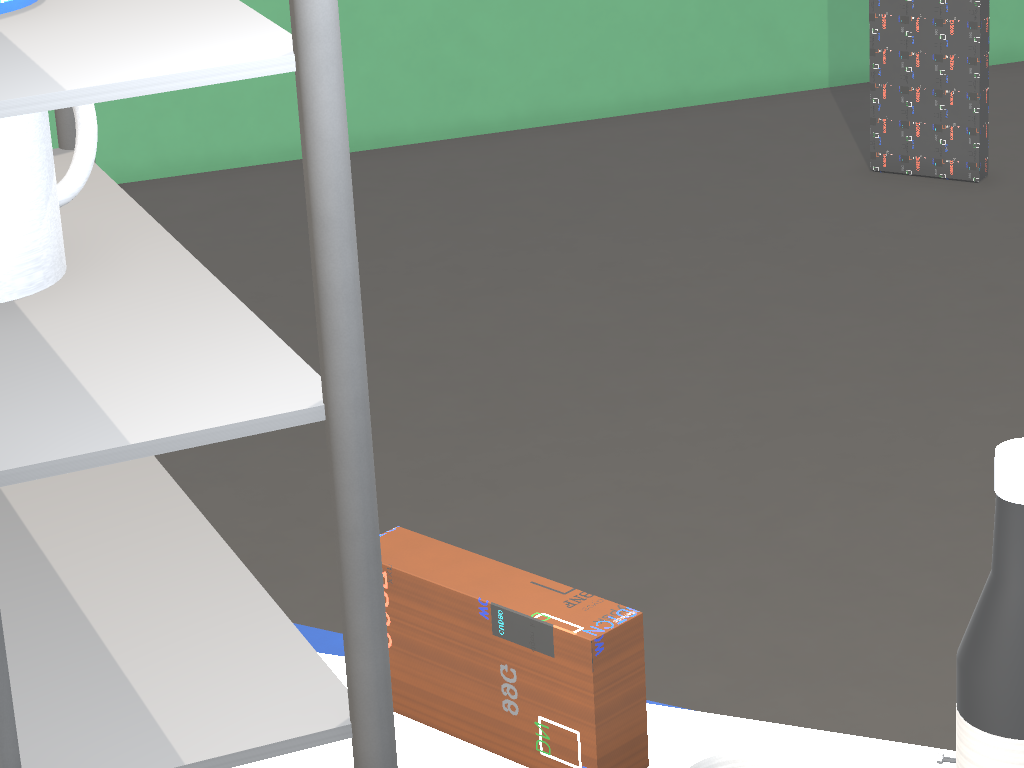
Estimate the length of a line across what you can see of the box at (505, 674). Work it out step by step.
Actual span ≈ 9.3 cm
Opposite edges: (480, 747), (540, 576)
Span in the image = sqrt((540 - 480)^2 + (747 - 576)^2) = 181 px
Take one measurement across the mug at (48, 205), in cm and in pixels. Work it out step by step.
Actual span ≈ 7.0 cm
Opposite edges: (48, 286), (49, 124)
Span in the image = sqrt((49 - 48)^2 + (286 - 124)^2) = 162 px
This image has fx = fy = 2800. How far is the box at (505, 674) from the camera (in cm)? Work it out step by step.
Depth = focal length * actual span / span in the image = 2800 * 9.3 / 181 = 143.9 cm
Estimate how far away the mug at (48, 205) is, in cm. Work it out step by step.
Depth = focal length * actual span / span in the image = 2800 * 7.0 / 162 = 121.0 cm
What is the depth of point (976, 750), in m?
1.16
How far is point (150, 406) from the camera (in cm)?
108.3
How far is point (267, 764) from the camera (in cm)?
139.5
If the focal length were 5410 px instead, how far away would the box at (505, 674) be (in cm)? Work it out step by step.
Depth = focal length * actual span / span in the image = 5410 * 9.3 / 181 = 278.0 cm
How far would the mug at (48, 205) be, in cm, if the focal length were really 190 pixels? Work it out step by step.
Depth = focal length * actual span / span in the image = 190 * 7.0 / 162 = 8.2 cm
